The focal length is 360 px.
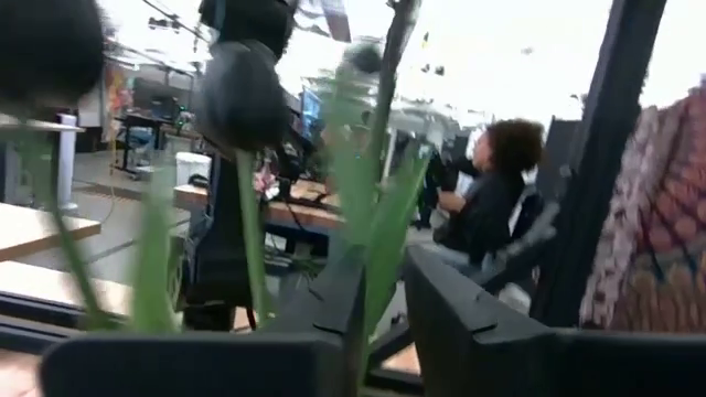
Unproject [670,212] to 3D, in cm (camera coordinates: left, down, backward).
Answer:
(-180.1, 6.3, -202.1)

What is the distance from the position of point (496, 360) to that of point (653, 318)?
2.639 m

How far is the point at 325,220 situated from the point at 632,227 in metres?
2.128

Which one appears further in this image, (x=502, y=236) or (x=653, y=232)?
(x=653, y=232)

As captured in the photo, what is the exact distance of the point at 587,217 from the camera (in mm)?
335

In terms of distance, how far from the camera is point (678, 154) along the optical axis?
203.6 cm

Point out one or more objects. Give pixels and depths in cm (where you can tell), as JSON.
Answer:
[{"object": "person", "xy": [485, 199], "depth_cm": 173.4}, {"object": "green tulip stalk", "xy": [374, 238]}, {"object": "dark bud", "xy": [237, 99]}]

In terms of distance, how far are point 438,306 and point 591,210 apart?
332 millimetres

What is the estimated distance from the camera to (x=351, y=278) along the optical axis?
0.260 ft

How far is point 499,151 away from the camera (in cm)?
171.4

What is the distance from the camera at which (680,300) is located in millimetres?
1874

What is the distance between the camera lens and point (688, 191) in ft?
6.319

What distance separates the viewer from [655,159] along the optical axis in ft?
7.251

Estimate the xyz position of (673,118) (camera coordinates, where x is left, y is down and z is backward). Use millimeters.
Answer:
(-1934, -503, -2148)

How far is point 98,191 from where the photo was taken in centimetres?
394.9

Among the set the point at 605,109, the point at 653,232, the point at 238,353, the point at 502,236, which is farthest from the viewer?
the point at 653,232

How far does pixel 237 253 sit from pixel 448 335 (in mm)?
326

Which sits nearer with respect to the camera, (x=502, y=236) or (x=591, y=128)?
(x=591, y=128)
